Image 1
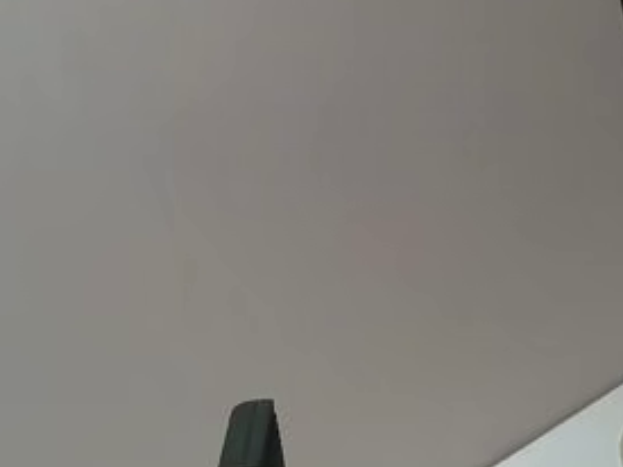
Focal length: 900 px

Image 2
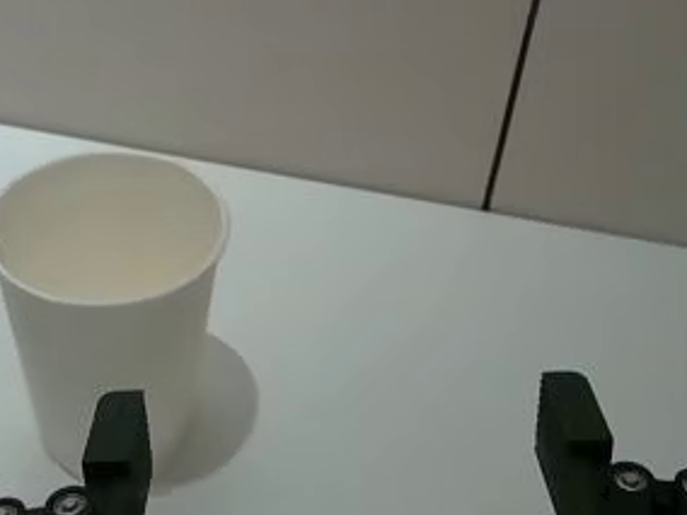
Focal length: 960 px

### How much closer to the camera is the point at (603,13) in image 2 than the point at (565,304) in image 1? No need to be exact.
9 cm

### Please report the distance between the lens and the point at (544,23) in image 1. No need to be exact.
Around 51 cm

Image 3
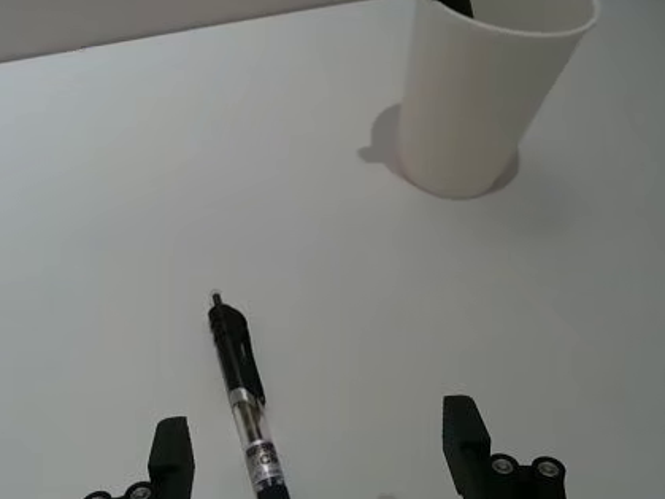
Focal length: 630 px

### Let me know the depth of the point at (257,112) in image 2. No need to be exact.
Around 54 cm

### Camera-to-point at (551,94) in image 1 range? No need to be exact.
Around 52 cm

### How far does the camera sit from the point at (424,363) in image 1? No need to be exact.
Around 53 cm

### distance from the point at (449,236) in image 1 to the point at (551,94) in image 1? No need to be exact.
Around 11 cm

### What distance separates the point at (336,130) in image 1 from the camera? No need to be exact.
Around 48 cm

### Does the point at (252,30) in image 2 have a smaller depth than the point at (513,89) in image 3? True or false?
False

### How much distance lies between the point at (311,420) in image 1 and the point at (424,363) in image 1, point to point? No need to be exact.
Around 7 cm

